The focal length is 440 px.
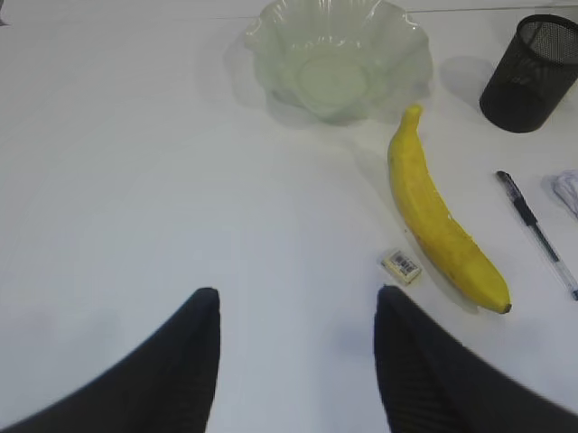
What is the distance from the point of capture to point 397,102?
0.553 m

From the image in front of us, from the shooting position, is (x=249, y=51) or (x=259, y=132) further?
(x=249, y=51)

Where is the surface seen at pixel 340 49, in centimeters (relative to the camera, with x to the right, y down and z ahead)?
(6.7, -20.4, 59.5)

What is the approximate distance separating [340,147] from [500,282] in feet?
0.728

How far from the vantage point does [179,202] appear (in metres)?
0.469

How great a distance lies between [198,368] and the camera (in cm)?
9.8

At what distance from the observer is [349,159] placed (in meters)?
0.505

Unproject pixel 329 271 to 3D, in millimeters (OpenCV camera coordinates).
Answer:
(39, 68, 433)

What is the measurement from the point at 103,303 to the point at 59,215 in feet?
0.369

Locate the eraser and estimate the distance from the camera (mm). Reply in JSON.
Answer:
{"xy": [403, 265], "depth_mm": 424}

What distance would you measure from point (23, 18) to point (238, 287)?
0.497m

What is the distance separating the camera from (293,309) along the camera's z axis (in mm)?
412

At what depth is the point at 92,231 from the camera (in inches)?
17.65

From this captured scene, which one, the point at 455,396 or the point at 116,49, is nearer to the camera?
the point at 455,396

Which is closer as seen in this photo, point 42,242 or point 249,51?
point 42,242

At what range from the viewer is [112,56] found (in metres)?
0.581

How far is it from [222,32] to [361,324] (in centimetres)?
43.2

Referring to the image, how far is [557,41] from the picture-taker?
1.663ft
